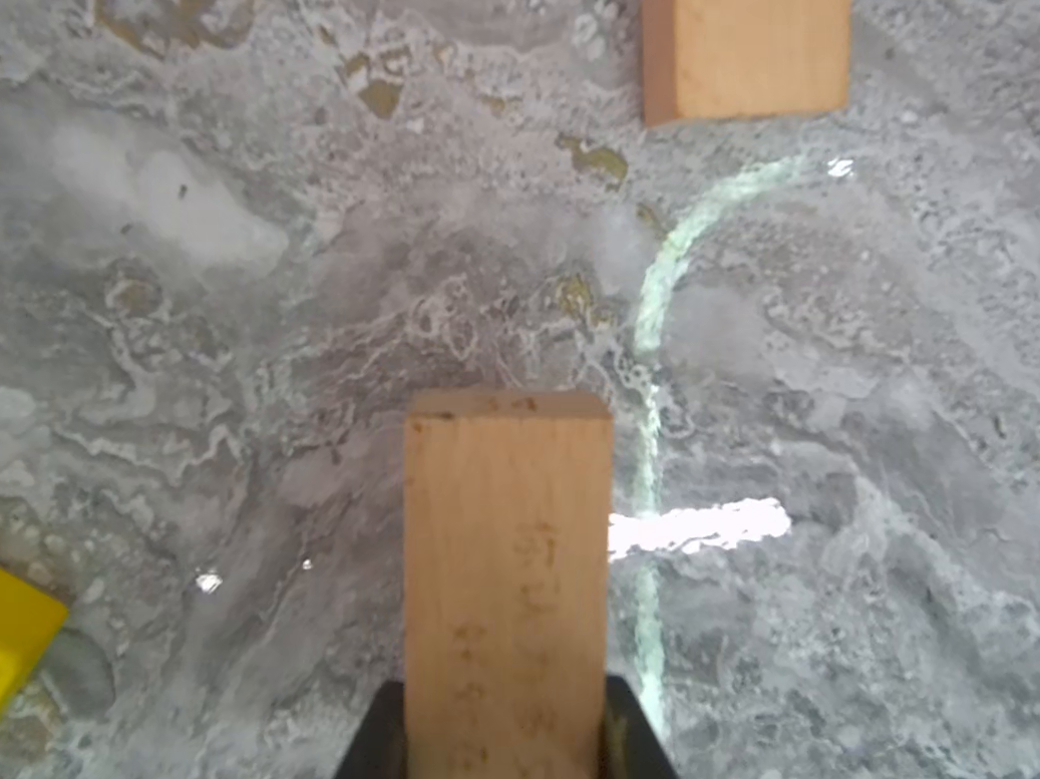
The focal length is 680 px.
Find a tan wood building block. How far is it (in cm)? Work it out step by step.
Location: (507, 460)
Opposite edges: (404, 665), (604, 667)
Span in the image = √((604 - 404)² + (667 - 665)²) = 200 px
Physical span ≈ 2.4 cm
Distance from the camera = focal length × physical span / span in the image = 680 × 2.4 / 200 = 8.2 cm
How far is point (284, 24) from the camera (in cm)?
9.5
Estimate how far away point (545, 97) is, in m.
0.10
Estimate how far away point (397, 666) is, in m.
0.11
